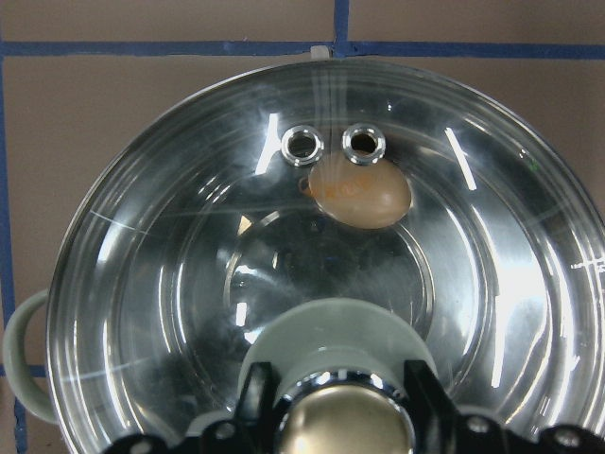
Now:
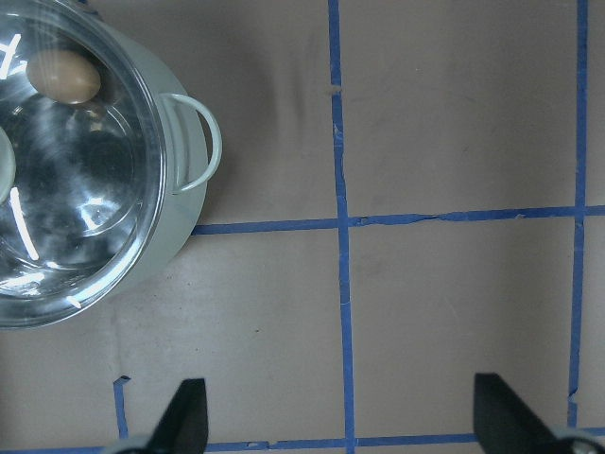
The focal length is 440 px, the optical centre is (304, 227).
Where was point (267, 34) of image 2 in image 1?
[592, 129]
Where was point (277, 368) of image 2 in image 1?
out of view
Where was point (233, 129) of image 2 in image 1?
hidden
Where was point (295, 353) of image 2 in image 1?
out of view
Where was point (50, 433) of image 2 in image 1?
out of view
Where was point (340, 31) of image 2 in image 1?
out of view
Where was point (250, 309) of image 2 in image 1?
out of view
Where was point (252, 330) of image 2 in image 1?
out of view
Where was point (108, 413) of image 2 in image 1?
out of view
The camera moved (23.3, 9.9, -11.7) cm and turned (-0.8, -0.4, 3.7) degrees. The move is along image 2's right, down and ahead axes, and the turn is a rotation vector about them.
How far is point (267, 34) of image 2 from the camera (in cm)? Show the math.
In image 1: (592, 129)
Lens distortion: small
Without the rotation = (592, 129) rotated by (0.8, 0.4, -3.7) degrees = (590, 103)
Disparity in x = 590 - 267 = 323 px
Pixels from centre = 590 - 304 = 286 px
Depth = (focal length * move right - pixels from centre * move ahead) / disparity = (440 * 23.3 - 286 * (-11.7)) / 323 = (10252 - (-3346.2)) / 323 = 13598.2 / 323 = 42.1 cm
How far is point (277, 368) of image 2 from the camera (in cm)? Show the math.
In image 1: out of view, so can't triangulate
Depth ≈ 46.0 cm
